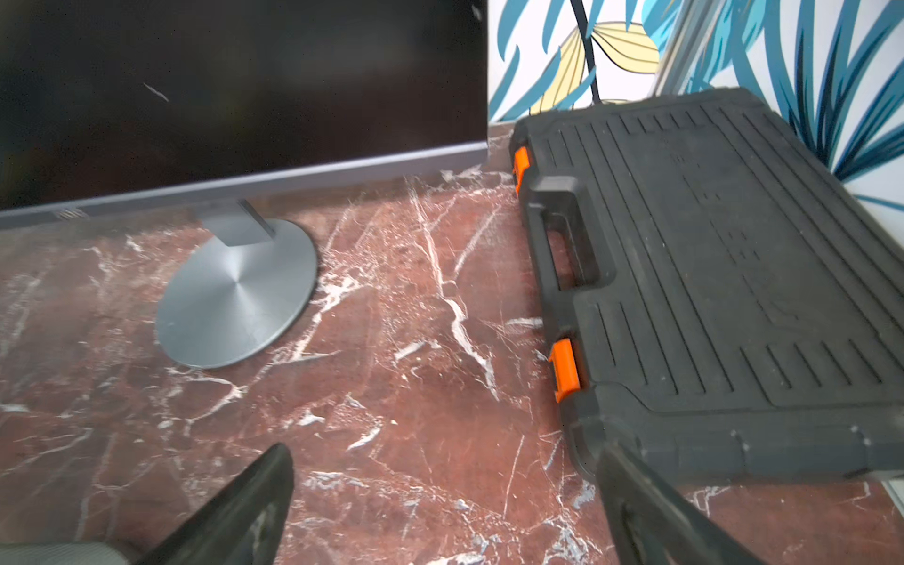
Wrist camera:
> Distance, please: fingertips to the black ribbed plastic case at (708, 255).
Options: 11.1 inches | 16.5 inches
11.1 inches
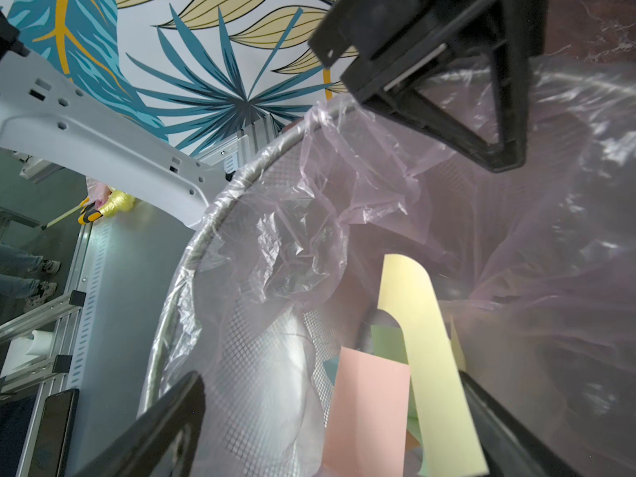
> Distance, please: fingertips to the pink note at (366, 412).
Options: 4.6 inches | 2.9 inches | 7.2 inches
4.6 inches
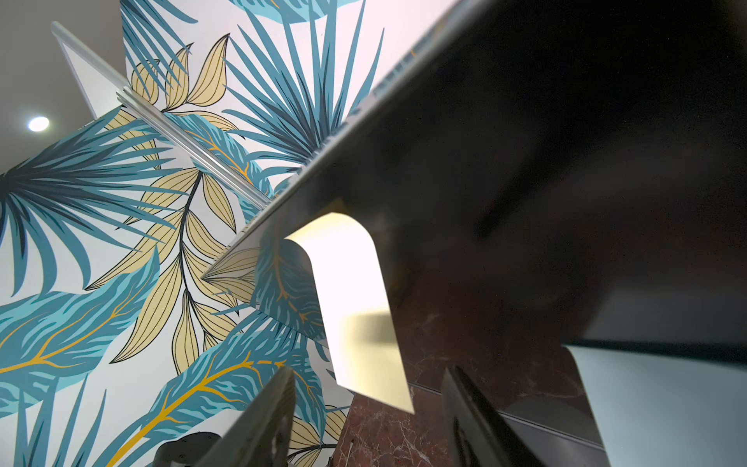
> Distance, please: fingertips to the pale yellow square sticky note at (351, 283).
Options: 2.8 inches | 0.6 inches | 0.3 inches | 1.3 inches
1.3 inches
